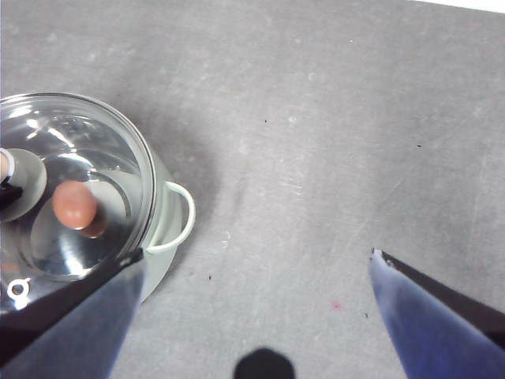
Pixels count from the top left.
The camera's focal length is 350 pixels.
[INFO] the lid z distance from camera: 17.4 inches
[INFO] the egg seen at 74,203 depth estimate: 15.1 inches
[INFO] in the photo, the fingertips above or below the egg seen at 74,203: below
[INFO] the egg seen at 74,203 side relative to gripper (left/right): left
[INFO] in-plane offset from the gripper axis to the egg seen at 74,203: left: 7.8 inches / down: 3.2 inches
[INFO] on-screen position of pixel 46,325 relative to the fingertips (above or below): below
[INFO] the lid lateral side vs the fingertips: left
